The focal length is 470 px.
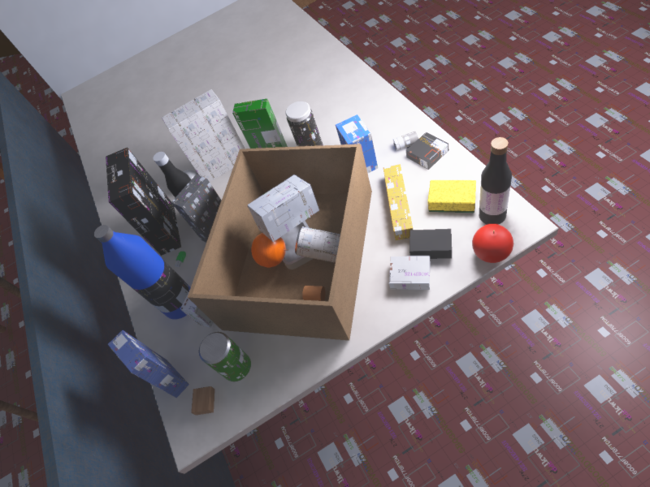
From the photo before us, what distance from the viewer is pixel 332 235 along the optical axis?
1.05m

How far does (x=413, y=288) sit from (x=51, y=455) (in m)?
0.74

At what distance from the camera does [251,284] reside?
3.692 feet

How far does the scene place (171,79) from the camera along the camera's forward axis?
168.8cm

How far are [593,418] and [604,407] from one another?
0.165ft

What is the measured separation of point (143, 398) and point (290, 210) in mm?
672

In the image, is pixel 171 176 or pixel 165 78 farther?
pixel 165 78

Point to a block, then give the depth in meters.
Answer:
(203, 400), 0.973 meters

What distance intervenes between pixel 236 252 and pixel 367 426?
31.06 inches

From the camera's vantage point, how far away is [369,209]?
46.00 inches

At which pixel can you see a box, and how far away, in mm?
[141, 201], 1091 mm

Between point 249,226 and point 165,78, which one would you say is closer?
point 249,226

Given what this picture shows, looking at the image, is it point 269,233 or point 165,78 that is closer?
point 269,233

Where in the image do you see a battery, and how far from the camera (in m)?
(405, 140), 1.227 m

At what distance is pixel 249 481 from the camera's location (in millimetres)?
1524

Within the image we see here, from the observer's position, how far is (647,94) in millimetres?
1998

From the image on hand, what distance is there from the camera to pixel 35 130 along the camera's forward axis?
5.494ft

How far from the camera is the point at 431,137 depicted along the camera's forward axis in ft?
3.98

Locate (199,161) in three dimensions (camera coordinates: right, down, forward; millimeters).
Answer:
(-343, -223, 1290)

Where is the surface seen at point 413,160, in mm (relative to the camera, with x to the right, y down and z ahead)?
(229, -214, 1214)
